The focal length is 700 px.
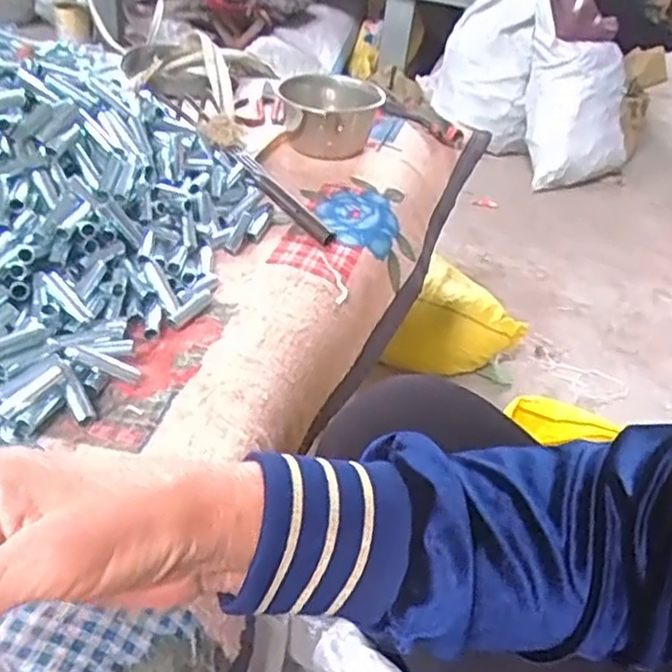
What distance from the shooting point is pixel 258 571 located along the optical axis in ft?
0.90

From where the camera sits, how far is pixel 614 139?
223.0cm

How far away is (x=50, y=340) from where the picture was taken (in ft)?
1.52

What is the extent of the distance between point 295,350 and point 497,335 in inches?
33.08

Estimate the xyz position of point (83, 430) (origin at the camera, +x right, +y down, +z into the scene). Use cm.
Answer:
(-15.4, 5.7, 42.8)

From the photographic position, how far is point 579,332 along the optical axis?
1523 millimetres

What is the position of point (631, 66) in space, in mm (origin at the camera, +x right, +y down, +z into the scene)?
(971, -888, 2306)

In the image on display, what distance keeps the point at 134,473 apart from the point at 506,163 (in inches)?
83.42

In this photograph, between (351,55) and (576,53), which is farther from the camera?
(351,55)

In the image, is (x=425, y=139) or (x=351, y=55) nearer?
(x=425, y=139)

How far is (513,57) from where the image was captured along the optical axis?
209.1 centimetres

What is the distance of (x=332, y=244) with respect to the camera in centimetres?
63.4

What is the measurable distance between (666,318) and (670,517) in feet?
4.79

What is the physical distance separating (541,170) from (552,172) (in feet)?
0.11

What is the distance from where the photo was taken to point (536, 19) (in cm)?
207.8

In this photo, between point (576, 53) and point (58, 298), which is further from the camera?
point (576, 53)

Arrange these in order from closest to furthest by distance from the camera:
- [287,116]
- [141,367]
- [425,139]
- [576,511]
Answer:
1. [576,511]
2. [141,367]
3. [287,116]
4. [425,139]

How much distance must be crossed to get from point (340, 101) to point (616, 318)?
1000 mm

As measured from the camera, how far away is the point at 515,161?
2199 mm

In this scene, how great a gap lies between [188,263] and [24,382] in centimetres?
18.0

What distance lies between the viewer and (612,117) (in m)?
2.20

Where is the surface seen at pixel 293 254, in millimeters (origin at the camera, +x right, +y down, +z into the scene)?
(-37, -71, 609)

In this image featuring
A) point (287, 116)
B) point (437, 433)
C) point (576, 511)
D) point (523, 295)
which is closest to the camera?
point (576, 511)
